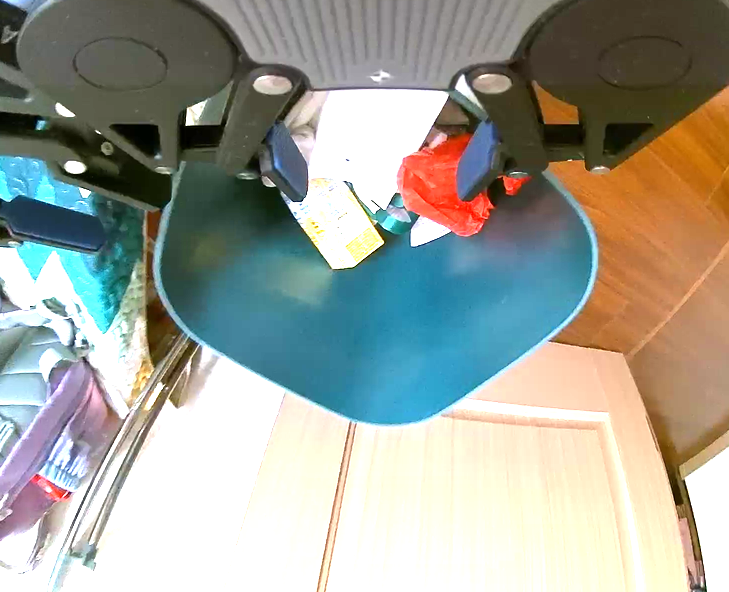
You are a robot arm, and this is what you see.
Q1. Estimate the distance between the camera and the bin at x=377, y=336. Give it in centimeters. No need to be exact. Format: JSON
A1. {"value_cm": 34}

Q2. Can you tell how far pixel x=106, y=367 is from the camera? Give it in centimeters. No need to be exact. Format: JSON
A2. {"value_cm": 45}

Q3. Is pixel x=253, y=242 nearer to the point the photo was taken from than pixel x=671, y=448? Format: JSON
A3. {"value": true}

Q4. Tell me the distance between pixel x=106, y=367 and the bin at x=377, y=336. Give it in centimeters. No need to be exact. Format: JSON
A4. {"value_cm": 42}

